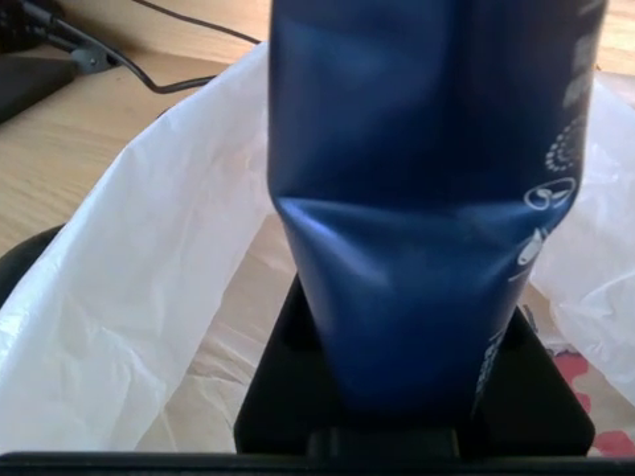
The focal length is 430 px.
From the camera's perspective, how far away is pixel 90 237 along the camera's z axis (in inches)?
4.44

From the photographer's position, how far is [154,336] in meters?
0.15

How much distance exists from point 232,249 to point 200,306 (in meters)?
0.03

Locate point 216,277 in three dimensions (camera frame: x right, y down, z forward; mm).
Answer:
(-41, 16, 182)

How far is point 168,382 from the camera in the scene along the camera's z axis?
0.541 feet

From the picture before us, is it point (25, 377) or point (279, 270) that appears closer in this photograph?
point (25, 377)

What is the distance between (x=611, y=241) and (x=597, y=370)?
5.4 cm

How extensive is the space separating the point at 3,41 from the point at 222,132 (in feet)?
1.53

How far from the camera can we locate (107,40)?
0.46 metres

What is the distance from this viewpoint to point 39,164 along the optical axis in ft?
1.06

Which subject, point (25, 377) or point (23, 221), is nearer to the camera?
point (25, 377)

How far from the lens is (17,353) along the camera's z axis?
102 mm

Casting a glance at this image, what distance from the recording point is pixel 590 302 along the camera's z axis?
0.17m

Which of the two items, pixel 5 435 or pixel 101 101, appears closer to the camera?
pixel 5 435

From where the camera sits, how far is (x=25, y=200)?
29.3 cm

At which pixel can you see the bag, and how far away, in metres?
(132, 304), 0.135 metres

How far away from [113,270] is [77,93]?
1.132 ft

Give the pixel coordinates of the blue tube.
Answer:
(431, 197)

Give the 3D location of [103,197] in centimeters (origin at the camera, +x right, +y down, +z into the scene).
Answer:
(-5.3, -1.0, 11.5)
